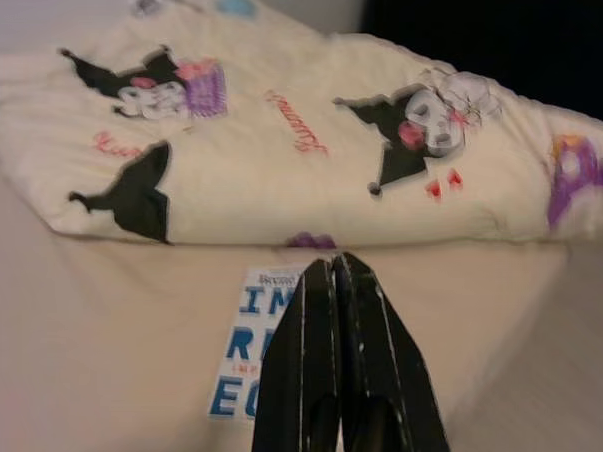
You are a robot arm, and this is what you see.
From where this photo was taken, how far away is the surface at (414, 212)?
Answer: 20.8 inches.
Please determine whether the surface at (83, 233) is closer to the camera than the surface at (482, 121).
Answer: Yep.
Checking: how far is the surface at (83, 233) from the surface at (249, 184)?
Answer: 8.0 inches.
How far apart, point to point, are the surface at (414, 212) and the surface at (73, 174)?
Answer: 17.2 inches.
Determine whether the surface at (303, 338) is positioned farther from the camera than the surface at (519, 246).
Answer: Nope.
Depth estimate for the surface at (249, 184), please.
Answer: 19.8 inches.
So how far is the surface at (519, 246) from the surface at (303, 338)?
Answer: 24.2 inches.
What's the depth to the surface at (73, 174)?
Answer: 20.6 inches.
